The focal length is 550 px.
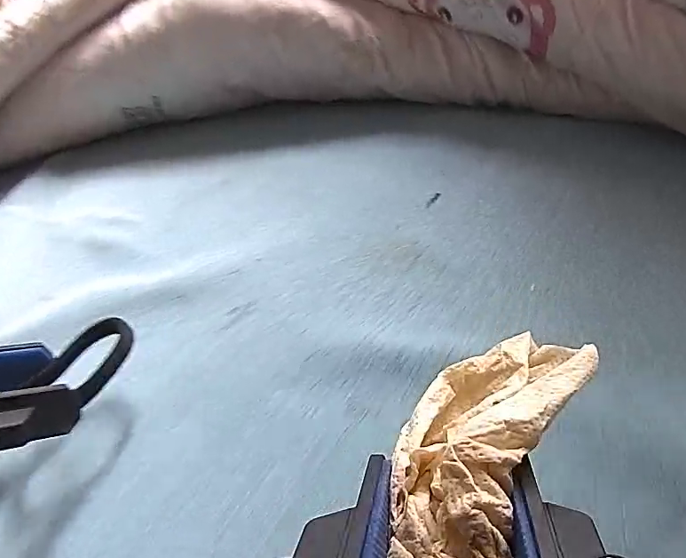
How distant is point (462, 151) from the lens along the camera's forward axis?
31.8 centimetres

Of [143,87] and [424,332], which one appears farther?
[143,87]

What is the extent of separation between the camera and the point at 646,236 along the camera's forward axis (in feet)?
0.747

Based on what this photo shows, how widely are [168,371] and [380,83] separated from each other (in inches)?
9.83

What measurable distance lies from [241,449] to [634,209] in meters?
0.214

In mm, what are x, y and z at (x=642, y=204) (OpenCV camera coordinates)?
(150, -42, 248)

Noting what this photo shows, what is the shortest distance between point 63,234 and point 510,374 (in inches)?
12.65

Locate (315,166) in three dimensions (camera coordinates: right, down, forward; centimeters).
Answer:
(-1.8, -6.9, 33.3)

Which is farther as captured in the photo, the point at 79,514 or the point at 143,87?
the point at 143,87

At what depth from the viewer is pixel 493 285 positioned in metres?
0.219

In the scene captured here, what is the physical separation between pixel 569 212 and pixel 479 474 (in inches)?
7.28

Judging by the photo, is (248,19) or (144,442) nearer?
(144,442)

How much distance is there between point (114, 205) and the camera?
352 millimetres

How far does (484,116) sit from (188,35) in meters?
0.231

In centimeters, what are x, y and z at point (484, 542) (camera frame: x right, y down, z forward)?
(2.6, 5.1, 9.5)

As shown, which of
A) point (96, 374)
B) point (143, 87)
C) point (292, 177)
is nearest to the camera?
point (96, 374)

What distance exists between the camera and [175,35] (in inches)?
15.18

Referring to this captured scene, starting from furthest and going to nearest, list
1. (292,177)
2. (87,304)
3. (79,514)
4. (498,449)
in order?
1. (292,177)
2. (87,304)
3. (79,514)
4. (498,449)

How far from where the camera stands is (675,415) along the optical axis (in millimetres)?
152

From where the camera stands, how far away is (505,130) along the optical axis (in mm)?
334

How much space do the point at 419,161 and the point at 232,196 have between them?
0.112 m

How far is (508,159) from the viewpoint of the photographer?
0.996 ft

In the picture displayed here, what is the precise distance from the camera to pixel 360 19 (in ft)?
1.155
